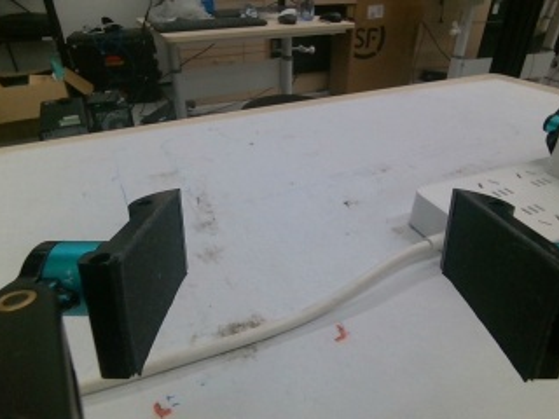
Operator: Can you tell me which is farther away, the surface at (271, 65) or the surface at (49, 299)?
Robot: the surface at (271, 65)
Operator: Is the camera more than 0.3 metres away from the surface at (184, 145)? Write 1 for yes and 0 for no.
Robot: 1
Operator: Given the surface at (351, 178) and the surface at (110, 140), return the one closer to the camera.
Robot: the surface at (351, 178)
Operator: Depth-wise, how much farther is the surface at (70, 89) than the surface at (168, 320)?
Robot: about 1.946 metres
Operator: Next, the distance between the surface at (49, 299) and the surface at (184, 145).
Robot: about 0.376 metres
